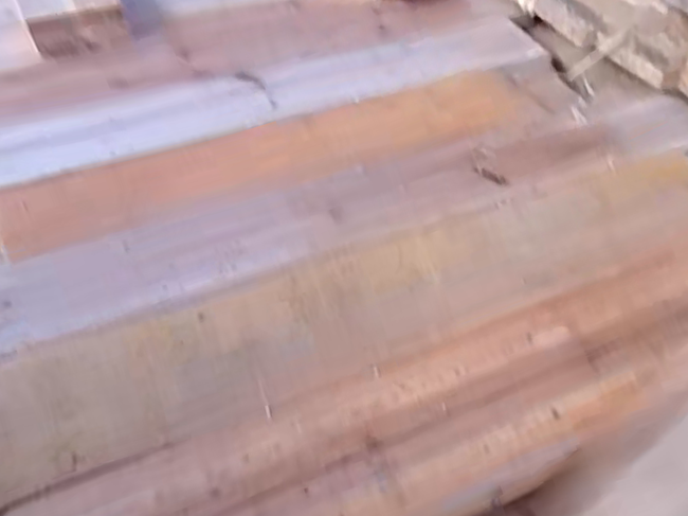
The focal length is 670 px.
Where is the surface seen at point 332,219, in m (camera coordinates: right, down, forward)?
(-0.007, -0.025, 0.447)

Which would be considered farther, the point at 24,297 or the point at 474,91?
the point at 474,91

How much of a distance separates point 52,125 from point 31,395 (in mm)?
246

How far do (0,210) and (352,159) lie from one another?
0.799 ft

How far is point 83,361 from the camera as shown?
369 millimetres

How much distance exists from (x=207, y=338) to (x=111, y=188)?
0.15 metres

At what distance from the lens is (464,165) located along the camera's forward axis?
48.5cm

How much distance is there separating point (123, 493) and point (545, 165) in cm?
35.0

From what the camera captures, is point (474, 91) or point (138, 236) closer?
point (138, 236)

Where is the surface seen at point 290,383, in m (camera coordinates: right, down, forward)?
(-0.028, 0.066, 0.355)

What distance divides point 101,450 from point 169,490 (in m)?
0.04

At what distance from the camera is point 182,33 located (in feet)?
2.01

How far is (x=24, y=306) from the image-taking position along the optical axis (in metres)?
0.40

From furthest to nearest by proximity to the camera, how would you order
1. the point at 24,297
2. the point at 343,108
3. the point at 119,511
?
the point at 343,108
the point at 24,297
the point at 119,511

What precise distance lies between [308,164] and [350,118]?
0.07 m

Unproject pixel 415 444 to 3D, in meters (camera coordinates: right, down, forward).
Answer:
(0.035, 0.092, 0.329)

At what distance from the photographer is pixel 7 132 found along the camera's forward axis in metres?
0.52

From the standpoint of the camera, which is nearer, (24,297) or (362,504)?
(362,504)

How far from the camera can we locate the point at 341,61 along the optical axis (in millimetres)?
595

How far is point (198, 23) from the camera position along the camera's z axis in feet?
2.08

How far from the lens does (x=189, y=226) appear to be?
17.20 inches

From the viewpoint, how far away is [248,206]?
1.488 feet

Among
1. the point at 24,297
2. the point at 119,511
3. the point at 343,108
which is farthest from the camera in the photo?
the point at 343,108
